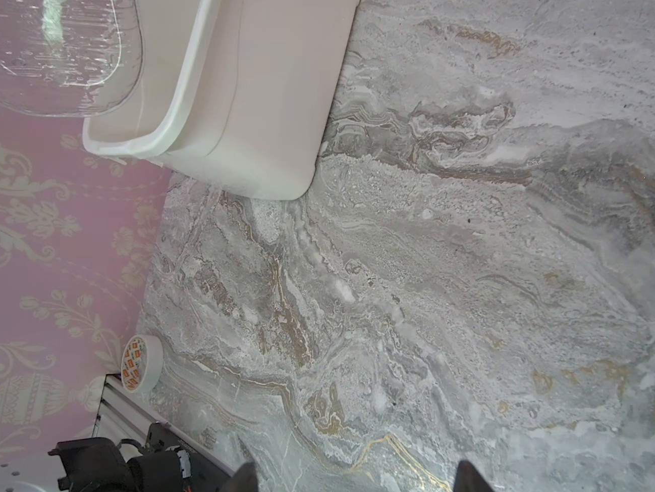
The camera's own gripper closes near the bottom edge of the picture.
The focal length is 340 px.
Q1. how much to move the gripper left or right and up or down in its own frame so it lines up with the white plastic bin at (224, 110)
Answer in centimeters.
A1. left 11.7 centimeters, up 8.5 centimeters

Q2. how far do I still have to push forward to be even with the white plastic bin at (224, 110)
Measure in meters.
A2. 0.278 meters

